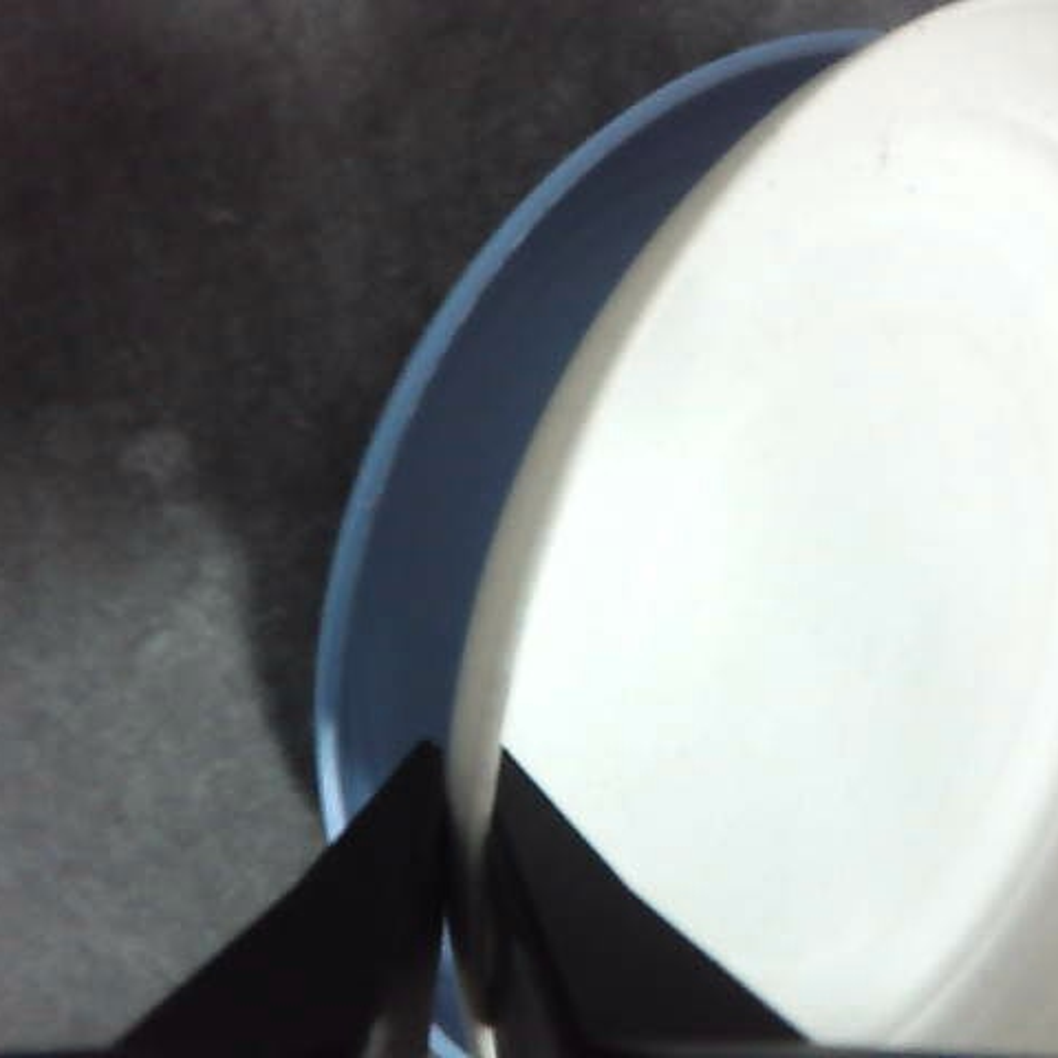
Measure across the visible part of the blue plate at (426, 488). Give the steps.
Physical span ≈ 13.4 cm
Opposite edges: (315, 731), (727, 55)
Span in pixels = √((727 - 315)² + (731 - 55)²) = 792 px
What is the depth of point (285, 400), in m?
0.156
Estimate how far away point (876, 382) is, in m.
0.144
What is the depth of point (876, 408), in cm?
14.6
